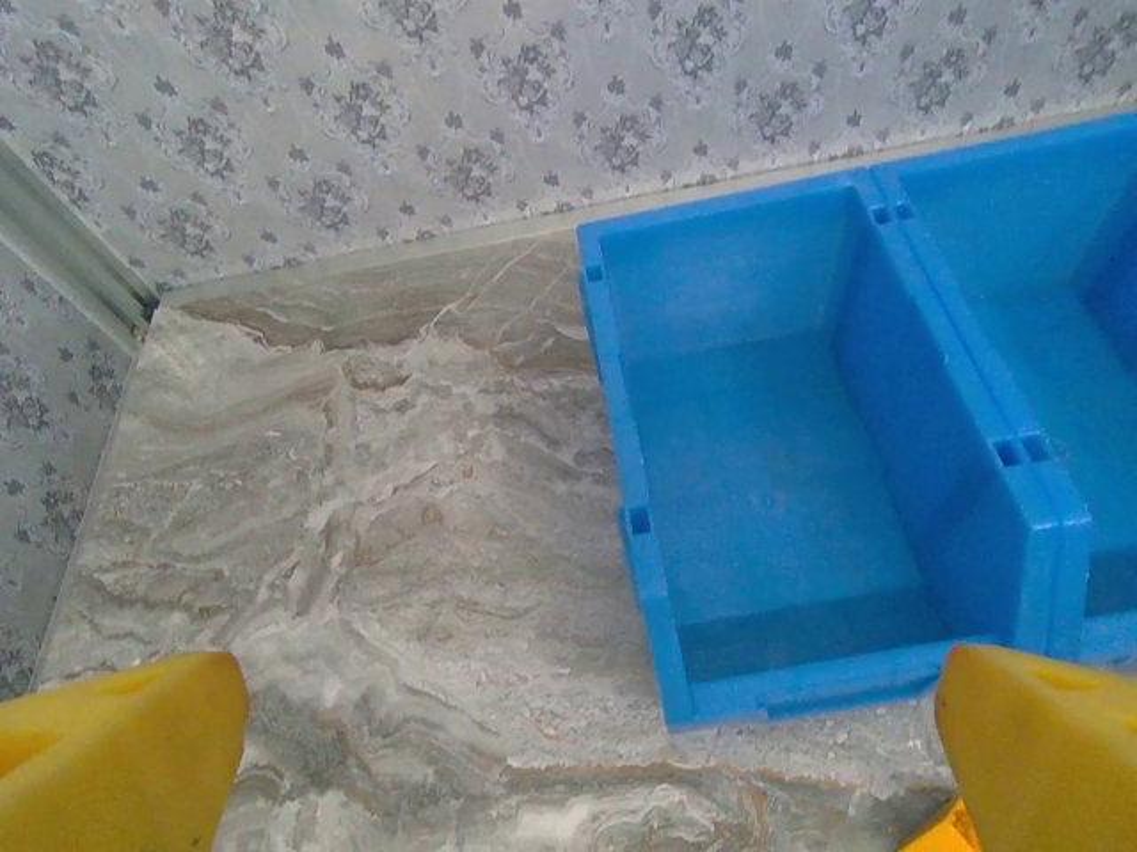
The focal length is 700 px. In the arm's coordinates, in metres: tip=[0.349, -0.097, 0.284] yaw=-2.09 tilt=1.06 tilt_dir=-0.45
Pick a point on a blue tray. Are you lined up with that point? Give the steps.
Blue tray: pixel (839, 513)
Where the gripper would land if lowered vertically: (670, 840)
Gap right in the image ~ 0.102 m
Gap up in the image ~ 0.150 m
Image right, in the arm's axes = (cos(yaw), sin(yaw)) = (cos(-2.09), sin(-2.09)) = (-0.496, -0.868)
Image up, in the arm's axes = (-sin(yaw), cos(yaw)) = (0.868, -0.496)
Move = gap right * image right + gap up * image up = 0.102 * (-0.496, -0.868) + 0.150 * (0.868, -0.496) = (0.080, -0.163) m
Target = tip + move = (0.349, -0.097) + (0.080, -0.163) = (0.429, -0.260) m
Length of the move = sqrt(0.080**2 + (-0.163)**2) = 0.182 m
Lined up (within 0.02 m)? 0.182 >= 0.02, so no
